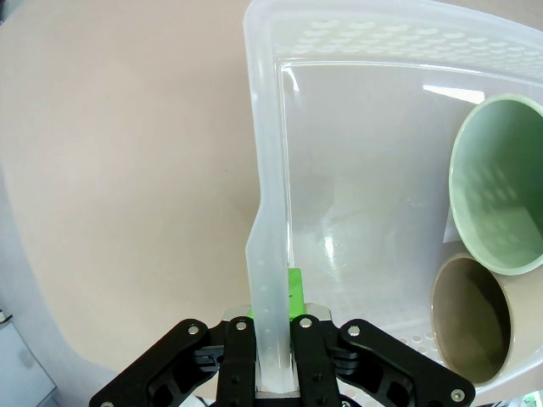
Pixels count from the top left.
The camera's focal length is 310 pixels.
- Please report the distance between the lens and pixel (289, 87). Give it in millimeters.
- It's roughly 209 mm from the lens.
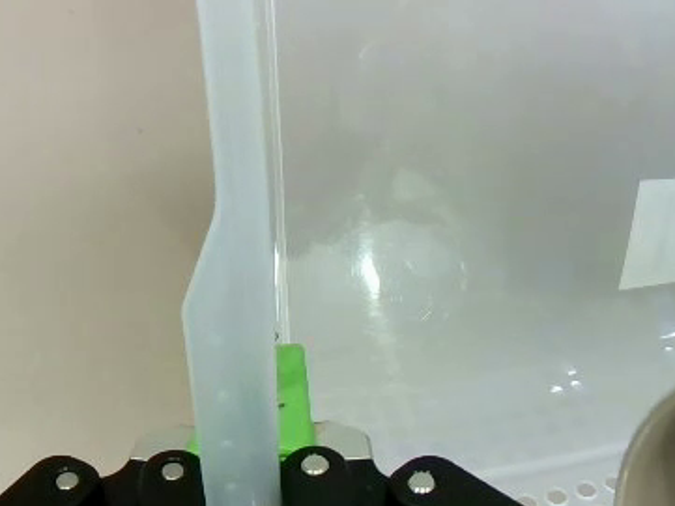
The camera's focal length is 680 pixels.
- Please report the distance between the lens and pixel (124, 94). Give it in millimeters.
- It's roughly 241 mm from the lens.
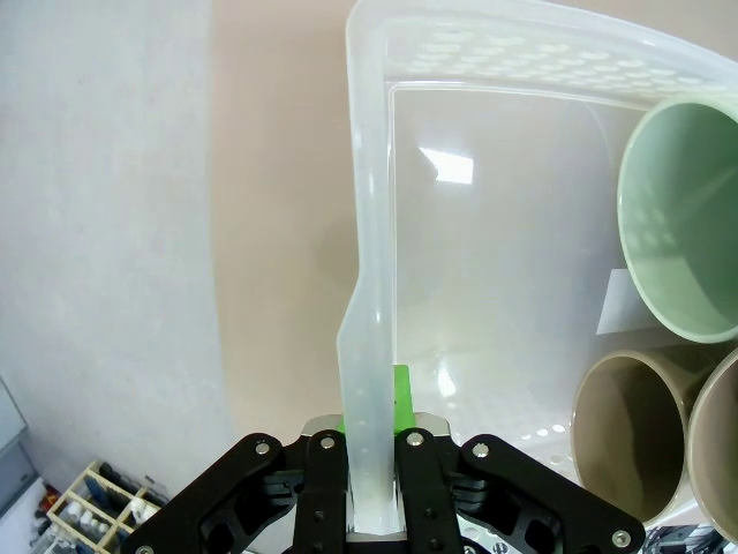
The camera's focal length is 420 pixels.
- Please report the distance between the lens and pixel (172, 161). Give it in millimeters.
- It's roughly 1244 mm from the lens.
